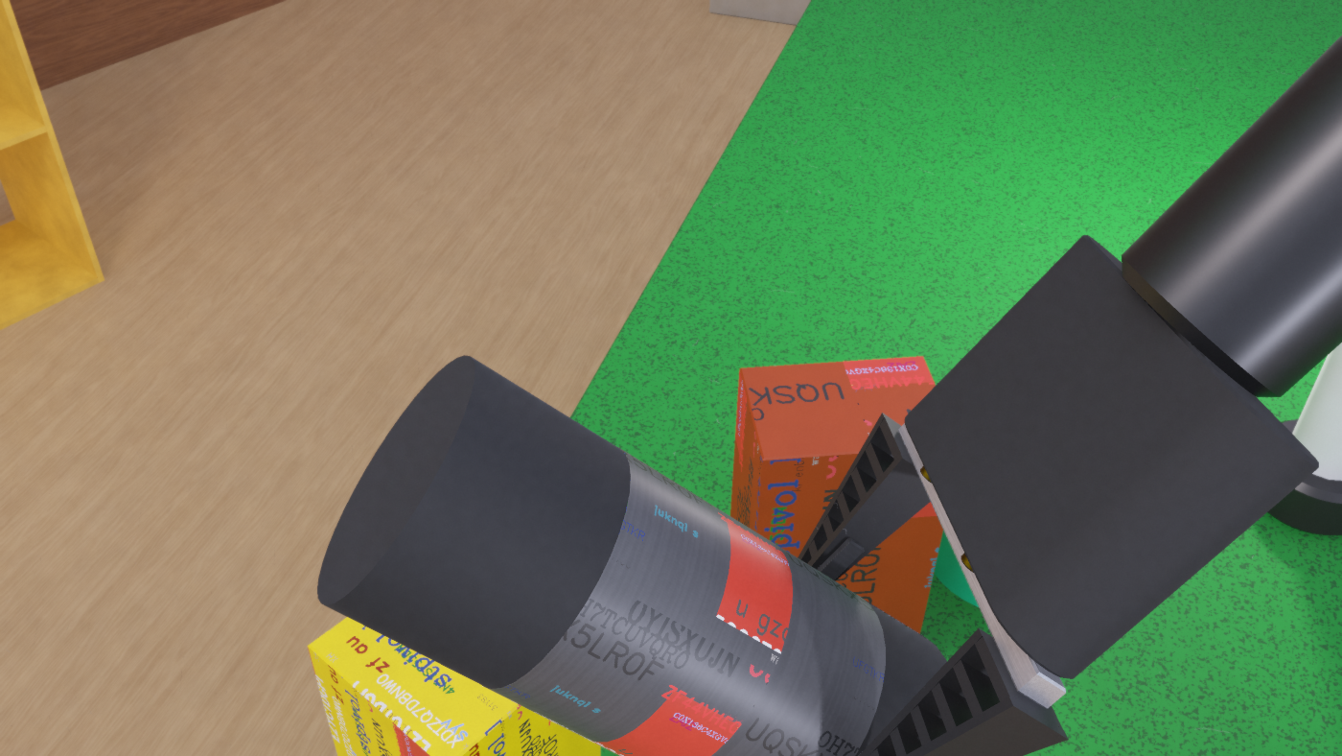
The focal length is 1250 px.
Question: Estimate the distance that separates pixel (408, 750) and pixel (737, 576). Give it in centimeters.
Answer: The distance is about 19.3cm.

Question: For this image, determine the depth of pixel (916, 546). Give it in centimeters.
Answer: It's 60.9cm away.

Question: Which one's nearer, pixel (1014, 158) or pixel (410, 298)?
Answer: Pixel (1014, 158), it seems.

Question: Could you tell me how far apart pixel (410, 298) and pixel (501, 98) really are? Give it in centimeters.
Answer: 73.3cm or so.

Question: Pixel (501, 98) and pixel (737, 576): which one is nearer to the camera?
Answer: Pixel (737, 576) is nearer the lens.

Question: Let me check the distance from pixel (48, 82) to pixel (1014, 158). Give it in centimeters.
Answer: The distance is about 233.8cm.

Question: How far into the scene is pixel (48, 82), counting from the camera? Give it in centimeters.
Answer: Depth: 269.4cm.

